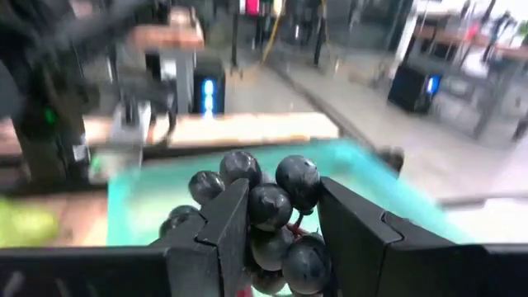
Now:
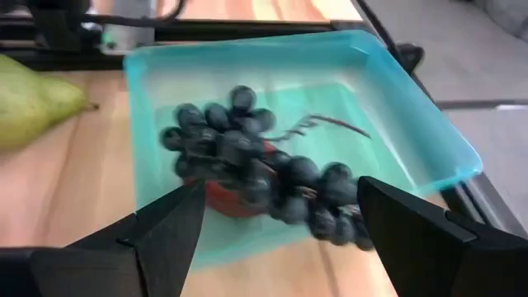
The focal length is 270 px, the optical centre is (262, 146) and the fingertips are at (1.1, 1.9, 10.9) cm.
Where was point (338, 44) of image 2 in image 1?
[322, 157]
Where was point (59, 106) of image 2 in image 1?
[24, 236]
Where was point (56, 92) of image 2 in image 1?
[24, 222]
